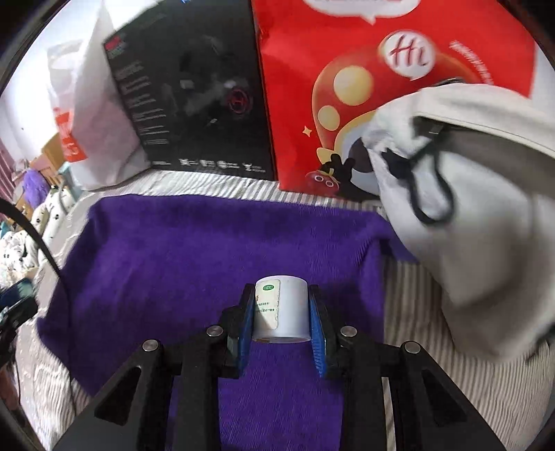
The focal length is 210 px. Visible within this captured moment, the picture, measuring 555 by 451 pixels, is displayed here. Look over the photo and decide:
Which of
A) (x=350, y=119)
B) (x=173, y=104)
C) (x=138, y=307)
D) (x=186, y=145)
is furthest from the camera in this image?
(x=186, y=145)

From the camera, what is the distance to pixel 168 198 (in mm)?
187

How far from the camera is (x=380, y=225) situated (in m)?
0.14

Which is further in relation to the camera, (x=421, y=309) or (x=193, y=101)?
(x=193, y=101)

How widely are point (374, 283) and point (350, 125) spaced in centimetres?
11.1

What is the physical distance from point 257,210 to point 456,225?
139 mm

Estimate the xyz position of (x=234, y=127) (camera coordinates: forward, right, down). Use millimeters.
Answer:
(191, -47, -110)

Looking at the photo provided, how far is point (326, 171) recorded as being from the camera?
0.586 feet

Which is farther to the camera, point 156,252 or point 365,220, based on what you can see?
point 156,252

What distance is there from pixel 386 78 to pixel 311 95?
5.6 centimetres

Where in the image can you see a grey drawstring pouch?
[468, 215]

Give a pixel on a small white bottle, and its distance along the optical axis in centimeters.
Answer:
(282, 308), 9.5 centimeters

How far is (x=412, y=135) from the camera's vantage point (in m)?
0.08

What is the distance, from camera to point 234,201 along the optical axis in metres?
0.17

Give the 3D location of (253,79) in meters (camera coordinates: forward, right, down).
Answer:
(0.143, -0.024, -0.132)

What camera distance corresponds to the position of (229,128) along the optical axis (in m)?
0.19

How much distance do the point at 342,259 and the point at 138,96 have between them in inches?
11.50

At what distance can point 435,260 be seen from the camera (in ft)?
0.28

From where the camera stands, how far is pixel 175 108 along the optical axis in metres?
0.18
